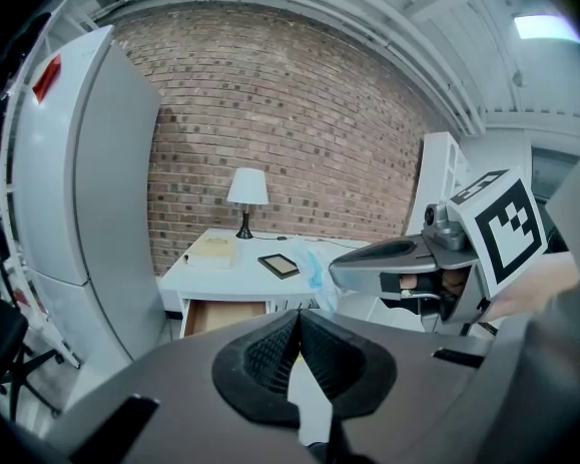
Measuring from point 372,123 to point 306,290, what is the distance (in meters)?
1.312

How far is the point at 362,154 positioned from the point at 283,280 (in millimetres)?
1089

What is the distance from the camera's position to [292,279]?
1.630ft

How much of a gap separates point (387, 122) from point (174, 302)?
2211 millimetres

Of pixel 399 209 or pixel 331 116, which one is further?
pixel 399 209

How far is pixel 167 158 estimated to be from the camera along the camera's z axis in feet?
2.308

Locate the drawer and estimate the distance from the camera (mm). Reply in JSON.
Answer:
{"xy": [223, 316], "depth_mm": 534}

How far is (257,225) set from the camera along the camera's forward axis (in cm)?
97.2

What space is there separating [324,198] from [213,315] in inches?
37.30

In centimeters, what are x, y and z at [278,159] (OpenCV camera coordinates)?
(-7.0, -44.8, 89.0)

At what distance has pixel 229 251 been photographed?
1.745ft

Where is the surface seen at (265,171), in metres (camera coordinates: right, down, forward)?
(-0.148, -0.369, 0.892)

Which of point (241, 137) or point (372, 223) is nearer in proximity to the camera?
point (241, 137)

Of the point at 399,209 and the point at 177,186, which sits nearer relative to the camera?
the point at 177,186

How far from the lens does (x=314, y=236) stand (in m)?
1.106

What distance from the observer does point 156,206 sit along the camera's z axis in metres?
0.753

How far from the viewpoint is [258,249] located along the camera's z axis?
702 mm

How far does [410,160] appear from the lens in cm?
117.3
